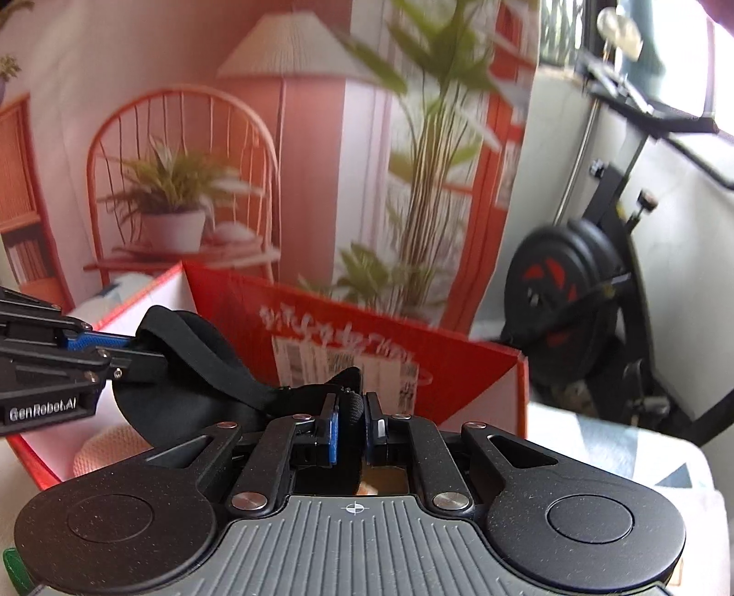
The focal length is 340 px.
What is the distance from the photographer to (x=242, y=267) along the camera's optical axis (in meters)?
0.695

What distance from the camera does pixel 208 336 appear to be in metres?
0.223

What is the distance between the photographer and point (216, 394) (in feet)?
0.694

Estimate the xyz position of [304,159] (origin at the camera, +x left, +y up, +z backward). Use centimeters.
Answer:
(8.6, 29.7, -58.0)

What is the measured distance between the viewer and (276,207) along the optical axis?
632 mm

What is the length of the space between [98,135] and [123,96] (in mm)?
90

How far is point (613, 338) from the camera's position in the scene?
67.4cm

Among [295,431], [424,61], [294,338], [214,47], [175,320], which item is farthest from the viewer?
[424,61]

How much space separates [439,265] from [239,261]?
1.440ft

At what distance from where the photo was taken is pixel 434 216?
67.8 centimetres

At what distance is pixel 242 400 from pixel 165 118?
0.559 metres

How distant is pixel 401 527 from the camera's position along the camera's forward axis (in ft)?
0.166

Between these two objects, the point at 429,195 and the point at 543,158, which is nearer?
the point at 429,195

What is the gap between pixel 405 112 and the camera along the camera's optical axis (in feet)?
1.777

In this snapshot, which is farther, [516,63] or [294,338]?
[516,63]

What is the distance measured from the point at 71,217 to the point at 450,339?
775 mm

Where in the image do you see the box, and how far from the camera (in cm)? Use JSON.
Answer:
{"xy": [458, 367], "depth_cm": 24.5}

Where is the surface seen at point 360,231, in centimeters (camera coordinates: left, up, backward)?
(-1.9, 18.1, -68.3)
